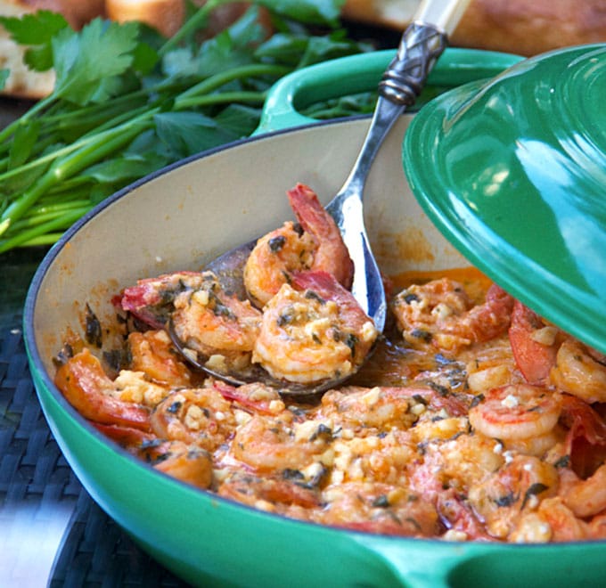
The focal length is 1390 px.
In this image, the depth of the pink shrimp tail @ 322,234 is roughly 613 millimeters.
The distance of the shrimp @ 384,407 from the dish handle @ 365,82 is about 196 millimeters.
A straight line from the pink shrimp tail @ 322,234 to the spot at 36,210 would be 150 millimeters long.
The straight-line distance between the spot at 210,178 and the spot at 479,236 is 173 millimeters.
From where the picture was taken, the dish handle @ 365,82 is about 671 millimeters away.
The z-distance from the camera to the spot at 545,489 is 492 millimeters.
